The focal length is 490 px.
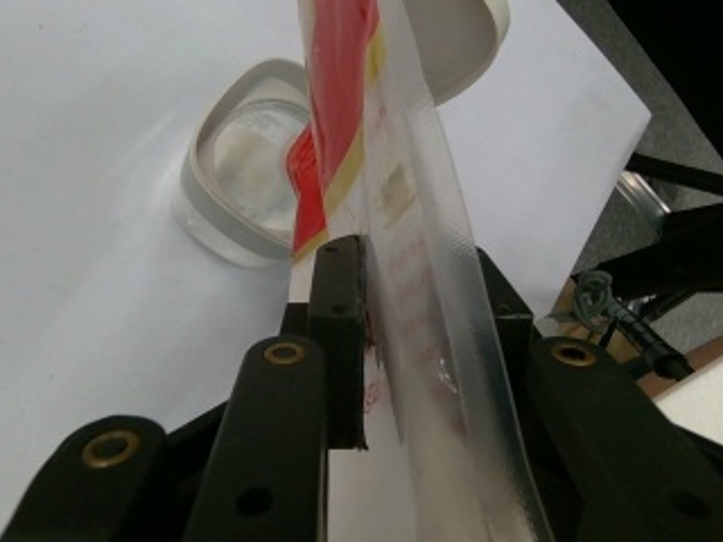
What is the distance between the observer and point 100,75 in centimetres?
27.2

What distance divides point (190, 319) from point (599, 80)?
40.1cm

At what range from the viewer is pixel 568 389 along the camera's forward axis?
68 millimetres

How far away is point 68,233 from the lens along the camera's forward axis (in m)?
0.259

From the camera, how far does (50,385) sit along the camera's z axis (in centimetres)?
25.0

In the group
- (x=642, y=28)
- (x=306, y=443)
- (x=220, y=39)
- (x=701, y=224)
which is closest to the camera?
(x=306, y=443)

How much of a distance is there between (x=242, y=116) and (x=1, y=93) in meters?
0.140

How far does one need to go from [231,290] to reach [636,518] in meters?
0.266

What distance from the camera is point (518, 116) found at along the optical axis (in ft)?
1.305

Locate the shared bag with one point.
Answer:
(412,281)

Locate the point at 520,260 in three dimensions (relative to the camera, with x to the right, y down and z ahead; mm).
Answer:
(124, -8, 388)

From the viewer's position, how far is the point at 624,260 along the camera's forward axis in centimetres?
58.0

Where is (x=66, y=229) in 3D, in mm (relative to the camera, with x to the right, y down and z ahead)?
(-159, -23, 259)

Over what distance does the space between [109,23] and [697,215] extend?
160.2 cm

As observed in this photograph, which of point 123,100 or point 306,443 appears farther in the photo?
point 123,100

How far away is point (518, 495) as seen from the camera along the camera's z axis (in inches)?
2.68

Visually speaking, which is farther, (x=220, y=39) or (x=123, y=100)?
(x=220, y=39)

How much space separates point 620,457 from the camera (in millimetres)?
57
